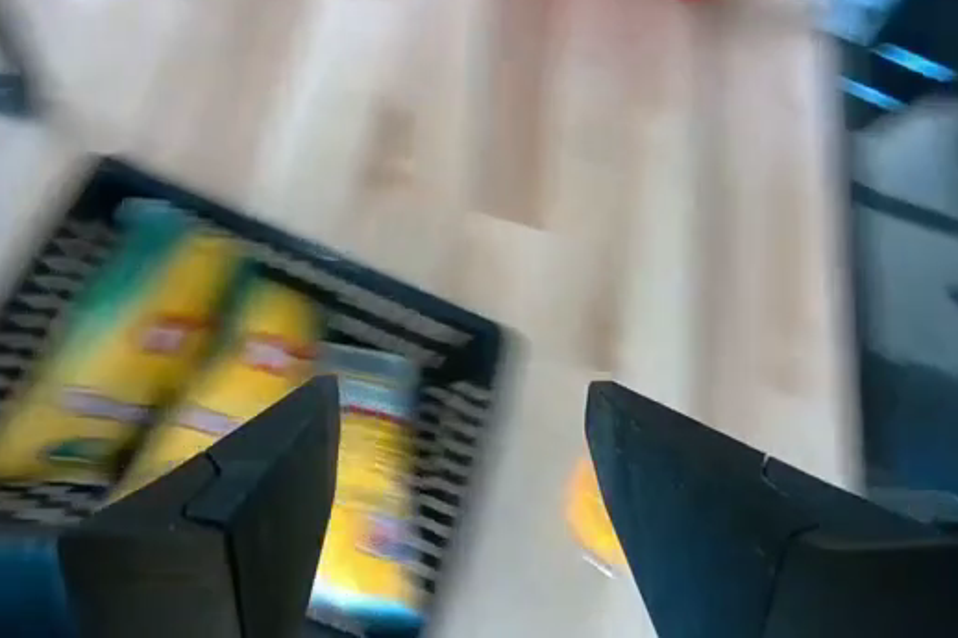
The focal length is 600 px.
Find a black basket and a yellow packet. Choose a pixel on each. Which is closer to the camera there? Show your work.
Black basket: at (387, 317), depth ~ 21.2 cm
Yellow packet: at (132, 344), depth ~ 18.4 cm
Compare the depths: 18.4 < 21.2
Closer: yellow packet
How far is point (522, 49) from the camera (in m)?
0.307
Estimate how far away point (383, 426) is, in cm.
20.3
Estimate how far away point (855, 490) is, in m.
0.291
